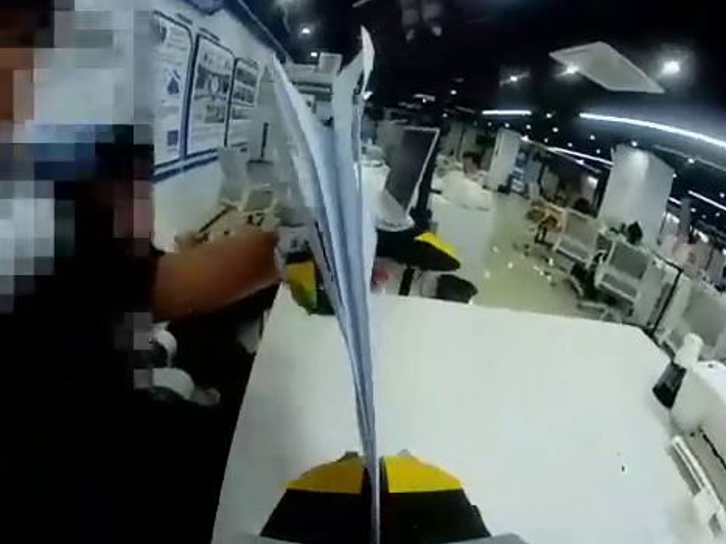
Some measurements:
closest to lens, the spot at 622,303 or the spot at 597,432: the spot at 597,432
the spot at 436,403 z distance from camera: 45.8 centimetres
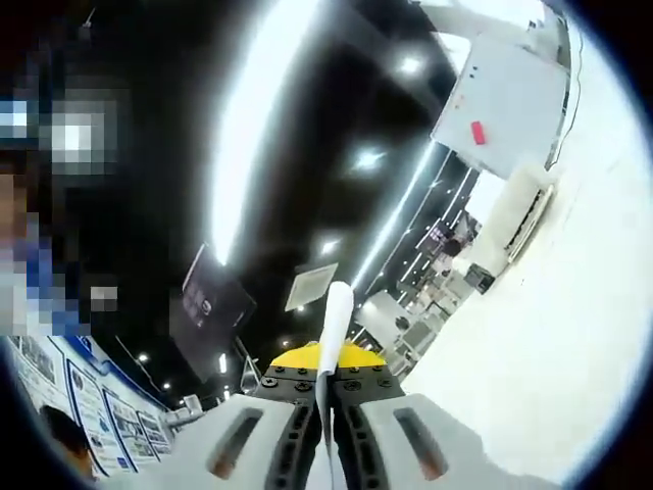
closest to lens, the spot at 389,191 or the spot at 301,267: the spot at 301,267
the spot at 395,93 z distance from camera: 253.1 centimetres
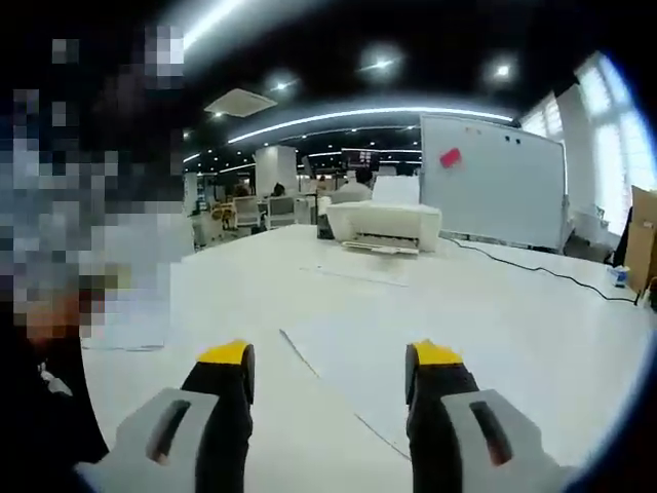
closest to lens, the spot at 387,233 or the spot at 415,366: the spot at 415,366
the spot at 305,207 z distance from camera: 376.3 centimetres
